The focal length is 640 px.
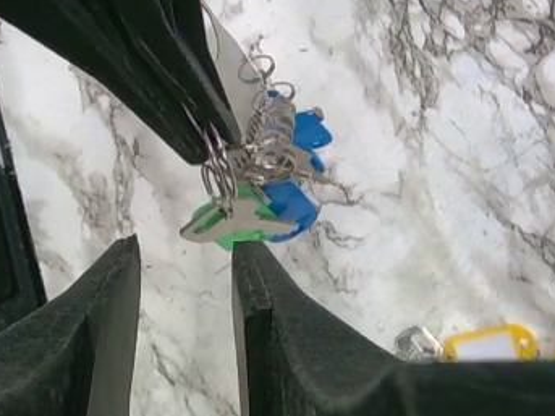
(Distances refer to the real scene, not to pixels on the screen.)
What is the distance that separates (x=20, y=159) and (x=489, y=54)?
13.88 inches

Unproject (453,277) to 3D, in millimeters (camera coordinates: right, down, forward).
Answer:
(100, 39, 380)

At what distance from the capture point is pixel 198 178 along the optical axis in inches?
17.38

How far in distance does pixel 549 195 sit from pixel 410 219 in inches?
3.09

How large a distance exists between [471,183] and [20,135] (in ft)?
1.124

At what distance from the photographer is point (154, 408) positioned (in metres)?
0.403

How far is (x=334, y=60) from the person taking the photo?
44.1 cm

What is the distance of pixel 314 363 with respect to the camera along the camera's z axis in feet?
0.257

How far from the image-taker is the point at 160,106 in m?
0.167

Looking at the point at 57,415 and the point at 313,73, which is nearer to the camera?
the point at 57,415

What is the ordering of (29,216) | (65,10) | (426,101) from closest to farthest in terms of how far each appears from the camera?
(65,10) < (426,101) < (29,216)

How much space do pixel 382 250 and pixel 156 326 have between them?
154mm

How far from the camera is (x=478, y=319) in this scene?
37.1 centimetres

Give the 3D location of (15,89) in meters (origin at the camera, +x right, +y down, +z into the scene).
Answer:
(-0.220, -0.099, 0.512)

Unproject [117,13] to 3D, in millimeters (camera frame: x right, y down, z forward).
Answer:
(-39, -48, 151)

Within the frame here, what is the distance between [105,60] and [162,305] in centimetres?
28.8

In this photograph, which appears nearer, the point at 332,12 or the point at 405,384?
the point at 405,384

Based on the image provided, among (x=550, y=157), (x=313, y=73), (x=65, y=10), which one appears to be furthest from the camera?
(x=313, y=73)

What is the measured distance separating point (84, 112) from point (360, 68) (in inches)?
8.41

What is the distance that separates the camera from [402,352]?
1.232 ft

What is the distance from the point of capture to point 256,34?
1.523 ft

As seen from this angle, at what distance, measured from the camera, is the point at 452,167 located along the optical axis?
0.399 m

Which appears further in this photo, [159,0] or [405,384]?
[159,0]
